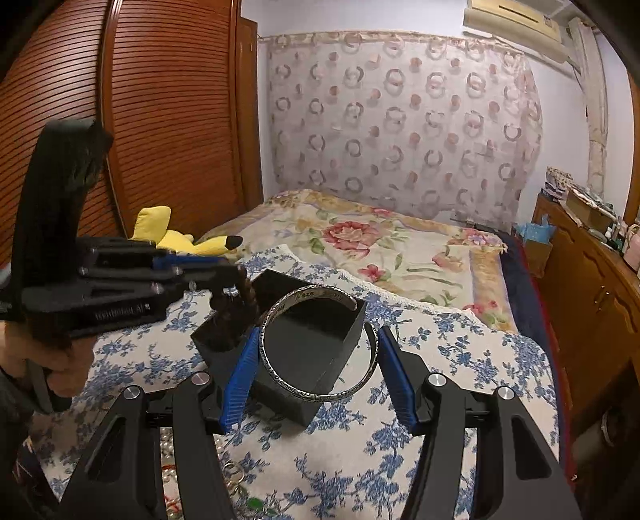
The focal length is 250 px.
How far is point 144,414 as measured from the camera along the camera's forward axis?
5.5 cm

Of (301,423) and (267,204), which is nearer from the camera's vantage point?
(301,423)

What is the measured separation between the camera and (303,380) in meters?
0.232

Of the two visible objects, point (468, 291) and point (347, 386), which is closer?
point (347, 386)

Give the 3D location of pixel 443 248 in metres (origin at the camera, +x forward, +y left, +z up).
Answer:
(1.008, -0.563, 0.097)

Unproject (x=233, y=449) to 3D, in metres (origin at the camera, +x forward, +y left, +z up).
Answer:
(0.167, 0.076, -0.160)

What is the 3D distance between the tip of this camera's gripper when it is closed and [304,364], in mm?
135

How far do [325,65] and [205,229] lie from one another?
162.9cm

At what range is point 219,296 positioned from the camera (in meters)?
0.188

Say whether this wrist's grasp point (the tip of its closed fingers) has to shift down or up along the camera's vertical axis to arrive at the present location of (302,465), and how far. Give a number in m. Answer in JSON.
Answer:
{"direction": "down", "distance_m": 0.128}

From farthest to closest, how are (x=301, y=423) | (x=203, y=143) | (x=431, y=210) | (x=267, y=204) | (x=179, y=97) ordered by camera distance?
(x=431, y=210) → (x=267, y=204) → (x=203, y=143) → (x=179, y=97) → (x=301, y=423)

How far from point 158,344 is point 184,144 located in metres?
0.954

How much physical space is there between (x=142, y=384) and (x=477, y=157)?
6.970 feet

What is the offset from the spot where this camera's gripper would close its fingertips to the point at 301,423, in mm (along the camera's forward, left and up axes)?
(54, 16, -96)

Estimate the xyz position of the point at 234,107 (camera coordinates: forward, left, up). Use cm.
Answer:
(103.1, 43.9, 84.6)

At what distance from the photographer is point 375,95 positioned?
1525 mm

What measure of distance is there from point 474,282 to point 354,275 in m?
0.472

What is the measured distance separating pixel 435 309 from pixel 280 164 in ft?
6.518

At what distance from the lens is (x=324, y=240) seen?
1054mm

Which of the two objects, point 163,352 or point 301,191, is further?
point 301,191

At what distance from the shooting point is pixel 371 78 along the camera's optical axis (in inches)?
57.27

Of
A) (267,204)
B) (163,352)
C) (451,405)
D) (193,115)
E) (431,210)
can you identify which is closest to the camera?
(451,405)

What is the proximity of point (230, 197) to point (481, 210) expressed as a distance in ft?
6.016

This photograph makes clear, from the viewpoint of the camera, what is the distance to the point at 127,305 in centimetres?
8.4

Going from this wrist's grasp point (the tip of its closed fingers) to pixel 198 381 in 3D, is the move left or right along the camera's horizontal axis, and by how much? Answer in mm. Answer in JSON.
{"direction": "left", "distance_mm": 43}

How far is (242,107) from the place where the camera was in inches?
43.08

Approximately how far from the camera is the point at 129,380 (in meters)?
0.208
